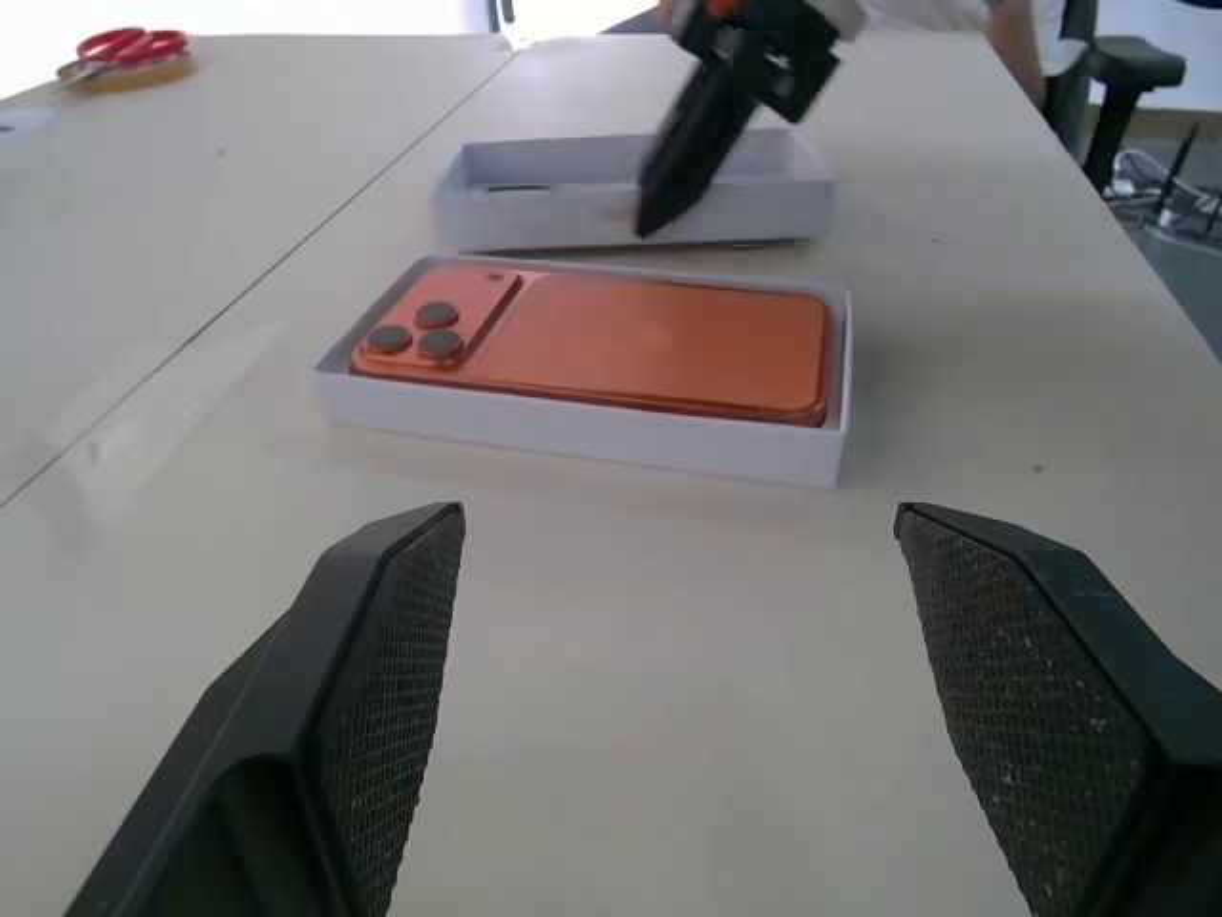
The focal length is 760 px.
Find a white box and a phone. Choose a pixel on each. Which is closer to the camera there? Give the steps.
White box: at (783, 453), depth ≈ 22.5 cm
Phone: at (569, 335), depth ≈ 26.0 cm
Compare the depths: 22.5 < 26.0
Closer to the camera: white box
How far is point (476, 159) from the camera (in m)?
0.395
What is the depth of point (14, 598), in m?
0.216
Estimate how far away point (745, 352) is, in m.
0.247
